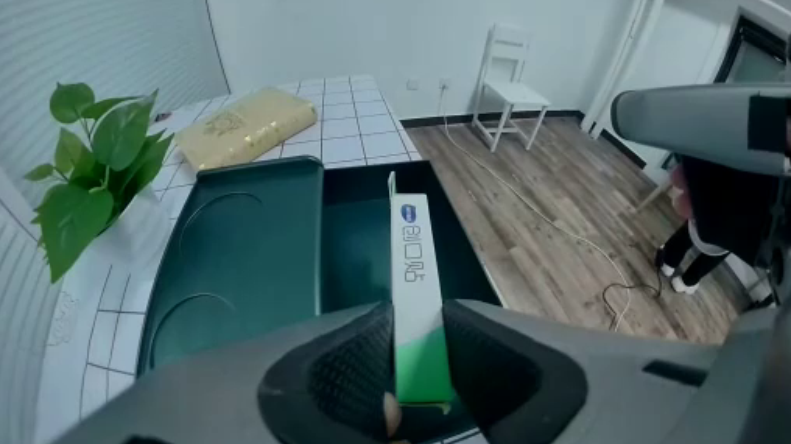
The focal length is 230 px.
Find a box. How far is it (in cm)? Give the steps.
Position in the image: (416, 293)
Opposite edges: (391, 289), (439, 287)
Size in the image = sqrt((439 - 391)^2 + (289 - 287)^2) = 48 px
True size: about 2.2 cm
Depth = focal length * true size / size in the image = 230 * 2.2 / 48 = 10.5 cm
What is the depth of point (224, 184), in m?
0.202
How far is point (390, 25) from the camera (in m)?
1.331
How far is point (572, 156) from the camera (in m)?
2.005
